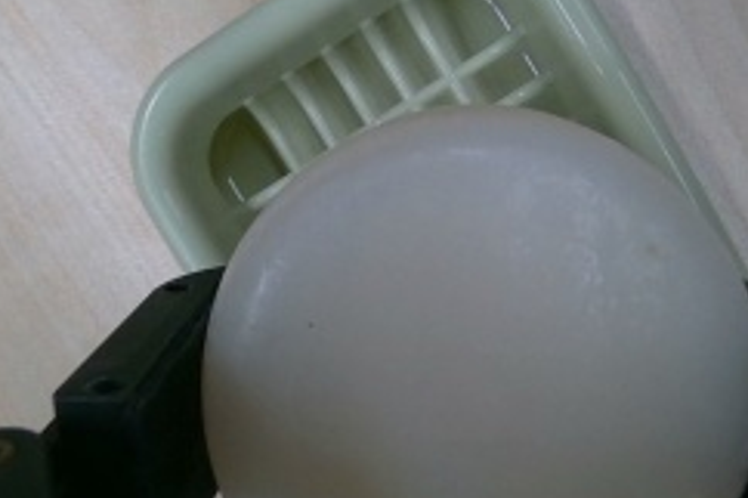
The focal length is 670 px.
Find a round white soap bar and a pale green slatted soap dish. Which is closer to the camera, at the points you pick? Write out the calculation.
Round white soap bar: pixel (483, 385), depth ≈ 7.2 cm
Pale green slatted soap dish: pixel (443, 17), depth ≈ 13.0 cm
Compare the depths: 7.2 < 13.0
Closer to the camera: round white soap bar
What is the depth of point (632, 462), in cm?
7.3
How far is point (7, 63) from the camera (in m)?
0.152
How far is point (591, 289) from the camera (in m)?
0.071
